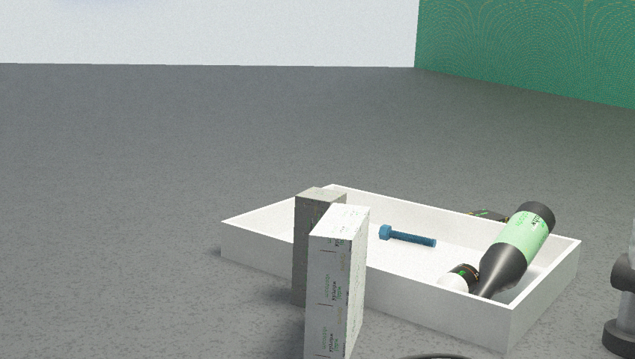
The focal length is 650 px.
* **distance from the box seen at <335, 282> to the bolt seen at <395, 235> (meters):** 0.6
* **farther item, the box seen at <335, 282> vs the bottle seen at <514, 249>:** bottle
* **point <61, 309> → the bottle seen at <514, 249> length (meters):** 0.8
